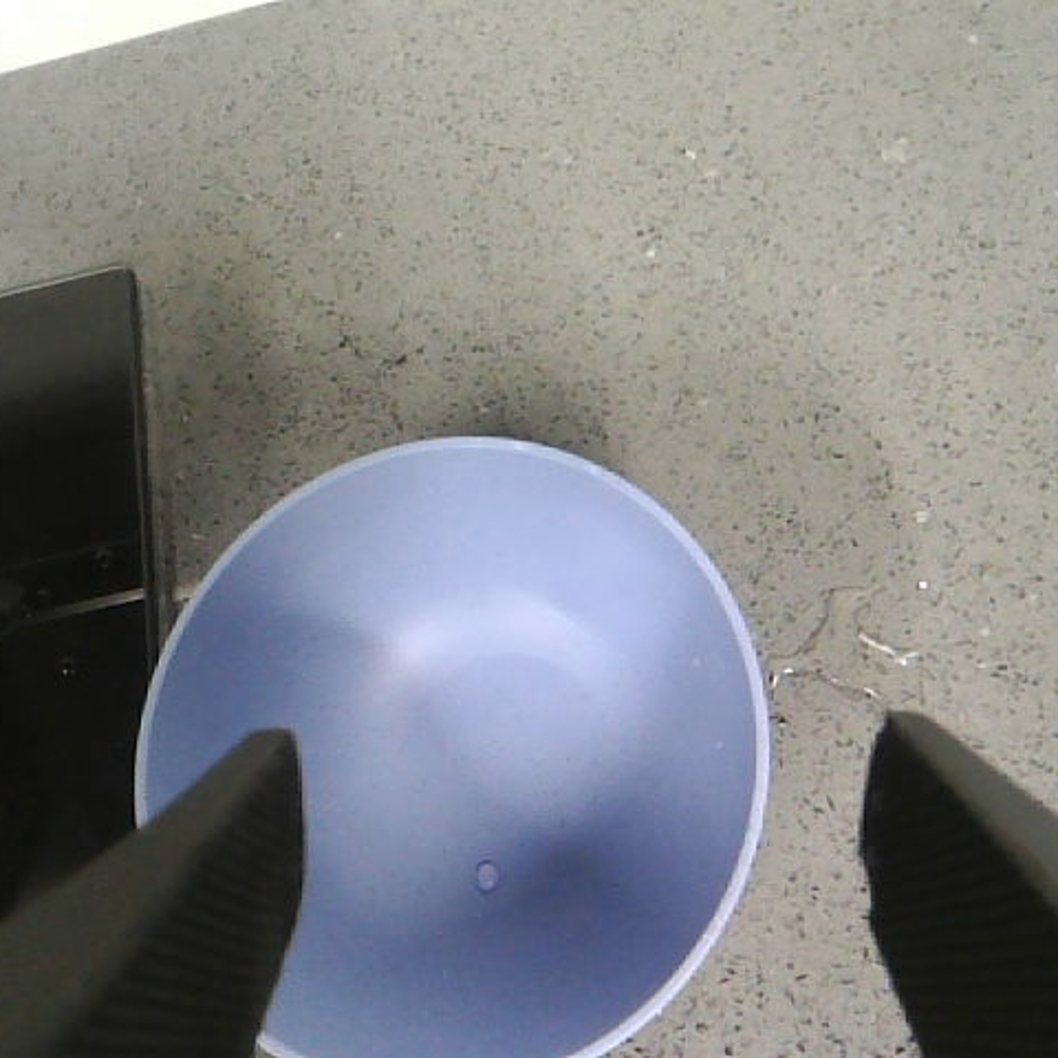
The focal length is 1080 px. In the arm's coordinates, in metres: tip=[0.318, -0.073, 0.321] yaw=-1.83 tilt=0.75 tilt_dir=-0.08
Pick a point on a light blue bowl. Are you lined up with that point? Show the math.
Light blue bowl: pixel (503, 655)
Going straight down, the gripper lands at: (699, 869)
Offset right in the image ≈ -0.056 m
Offset up in the image ≈ 0.064 m
Image right, in the arm's axes = (cos(yaw), sin(yaw)) = (cos(-1.83), sin(-1.83)) = (-0.256, -0.967)
Image up, in the arm's axes = (-sin(yaw), cos(yaw)) = (0.967, -0.256)
Move = offset right × image right + offset up × image up = -0.056 × (-0.256, -0.967) + 0.064 × (0.967, -0.256) = (0.076, 0.038) m
New position = tip + move = (0.318, -0.073) + (0.076, 0.038) = (0.394, -0.035) m
Distance to move = √(0.076² + 0.038²) = 0.085 m
Lined up (within 0.02 m)? 0.085 ≥ 0.02, so no
